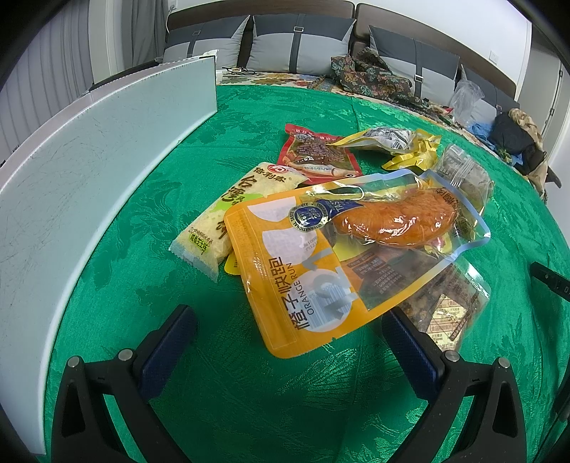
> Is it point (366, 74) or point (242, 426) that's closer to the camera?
point (242, 426)
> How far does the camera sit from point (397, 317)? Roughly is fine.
about 9 cm
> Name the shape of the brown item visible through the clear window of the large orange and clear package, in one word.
Oval
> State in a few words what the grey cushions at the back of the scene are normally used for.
Resting or leaning against
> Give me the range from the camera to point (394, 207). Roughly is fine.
about 12 cm
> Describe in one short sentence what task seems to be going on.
A gripper is picking up packaged items from a pile on a green surface.
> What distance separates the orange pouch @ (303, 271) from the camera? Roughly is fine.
about 10 cm
